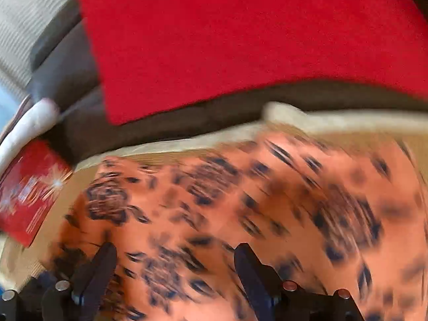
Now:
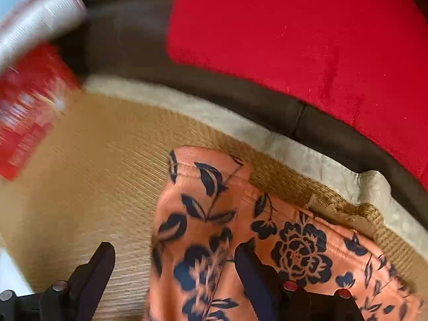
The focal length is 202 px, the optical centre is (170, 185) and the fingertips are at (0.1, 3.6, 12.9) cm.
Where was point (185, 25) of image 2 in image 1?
[112, 99]
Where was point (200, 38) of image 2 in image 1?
[122, 103]
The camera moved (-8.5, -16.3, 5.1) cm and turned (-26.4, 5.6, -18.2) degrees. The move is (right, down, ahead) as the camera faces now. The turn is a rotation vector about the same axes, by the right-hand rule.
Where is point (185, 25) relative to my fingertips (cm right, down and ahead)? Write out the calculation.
Match in image 1: (112, 99)
Lens distortion: too large to triangulate
Estimated depth: about 20.2 cm
Right of the camera: about 1.9 cm
Down from the camera: about -21.0 cm
From the fingertips = (right, down, depth) - fingertips = (1.9, -21.0, 20.2) - (0.1, 3.6, 12.9) = (1.8, -24.6, 7.3) cm
Between the fingers? no
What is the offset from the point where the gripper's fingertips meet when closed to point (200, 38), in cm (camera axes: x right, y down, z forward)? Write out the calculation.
Match in image 1: (122, 103)
Lens distortion: too large to triangulate
Estimated depth: about 20.6 cm
Right of the camera: about 3.8 cm
Down from the camera: about -18.8 cm
From the fingertips = (right, down, depth) - fingertips = (3.8, -18.8, 20.6) - (0.1, 3.6, 12.9) = (3.7, -22.4, 7.7) cm
Between the fingers? no
